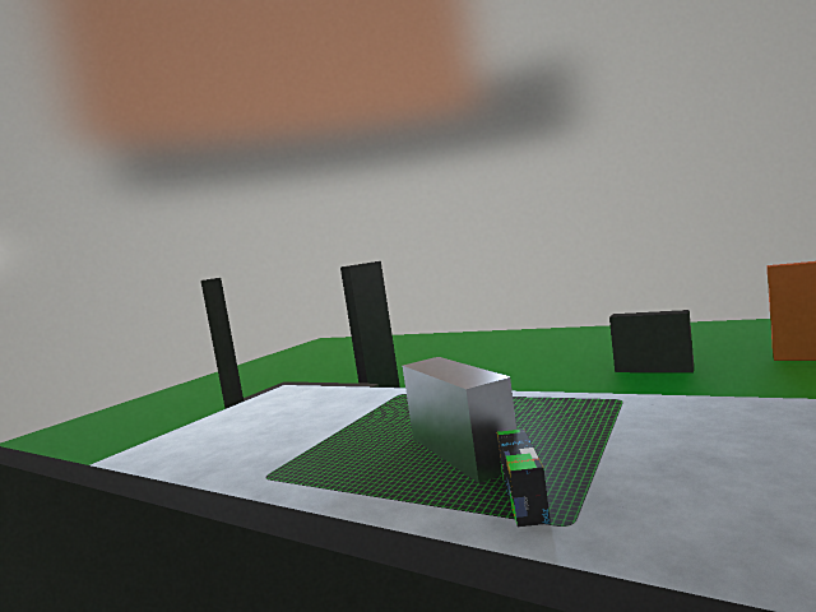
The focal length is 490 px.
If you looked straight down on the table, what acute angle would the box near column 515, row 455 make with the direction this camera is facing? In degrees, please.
~4°.
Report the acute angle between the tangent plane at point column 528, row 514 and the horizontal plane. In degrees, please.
~90°.
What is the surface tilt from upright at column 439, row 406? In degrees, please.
~0°.
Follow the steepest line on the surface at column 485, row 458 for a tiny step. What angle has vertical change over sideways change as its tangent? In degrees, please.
~90°.
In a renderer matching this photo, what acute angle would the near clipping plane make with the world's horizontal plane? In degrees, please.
~84°.
